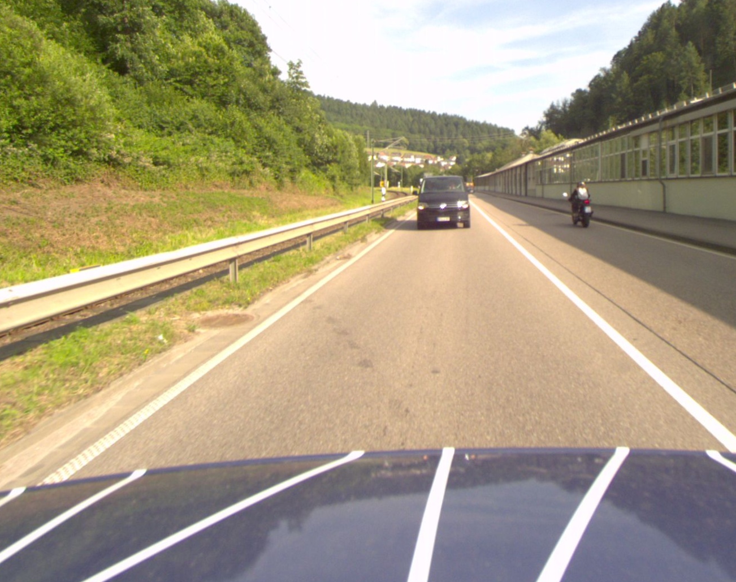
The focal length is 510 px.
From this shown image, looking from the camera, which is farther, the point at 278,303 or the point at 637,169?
the point at 637,169

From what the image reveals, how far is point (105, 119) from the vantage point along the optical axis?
21.4 m

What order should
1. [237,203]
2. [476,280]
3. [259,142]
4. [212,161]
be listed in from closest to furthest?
[476,280], [237,203], [212,161], [259,142]

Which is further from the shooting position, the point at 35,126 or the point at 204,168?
the point at 204,168

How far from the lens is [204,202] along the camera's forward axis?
26.9 metres

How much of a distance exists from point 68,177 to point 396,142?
46.0 m

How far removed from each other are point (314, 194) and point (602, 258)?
45948 mm

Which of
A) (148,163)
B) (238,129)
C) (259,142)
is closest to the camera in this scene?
(148,163)

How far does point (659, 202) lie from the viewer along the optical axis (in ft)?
66.7

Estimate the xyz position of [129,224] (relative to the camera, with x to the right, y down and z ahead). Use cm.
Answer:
(-848, -259, 2027)

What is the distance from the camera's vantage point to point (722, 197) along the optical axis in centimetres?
1512

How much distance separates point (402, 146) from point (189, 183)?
3780 centimetres

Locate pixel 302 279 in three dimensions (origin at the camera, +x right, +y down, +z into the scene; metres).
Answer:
(-1.08, -0.27, 9.55)

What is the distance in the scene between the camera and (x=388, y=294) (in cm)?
828

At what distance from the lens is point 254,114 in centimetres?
4394

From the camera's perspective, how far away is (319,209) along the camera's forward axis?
136ft

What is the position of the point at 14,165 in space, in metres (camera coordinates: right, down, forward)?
(-11.52, -4.34, 18.71)

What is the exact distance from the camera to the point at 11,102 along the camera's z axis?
17934mm

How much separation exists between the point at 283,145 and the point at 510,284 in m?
38.9

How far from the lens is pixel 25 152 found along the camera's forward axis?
1924 cm

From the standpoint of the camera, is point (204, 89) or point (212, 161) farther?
point (204, 89)

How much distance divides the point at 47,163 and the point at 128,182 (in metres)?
4.70

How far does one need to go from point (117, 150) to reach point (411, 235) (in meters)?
13.5
